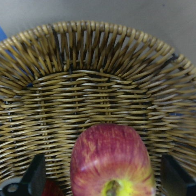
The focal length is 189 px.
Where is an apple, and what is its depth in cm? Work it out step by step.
Location: (110, 157)
Opposite edges: (71, 159), (150, 159)
Size in the image = 150 − 71 = 79 px
Physical size ≈ 5.0 cm
Distance = focal length × physical size ÷ size in the image = 189 × 5.0 ÷ 79 = 12.0 cm
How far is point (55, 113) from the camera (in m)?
0.170
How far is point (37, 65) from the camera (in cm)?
15.8
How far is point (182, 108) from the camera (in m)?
0.161
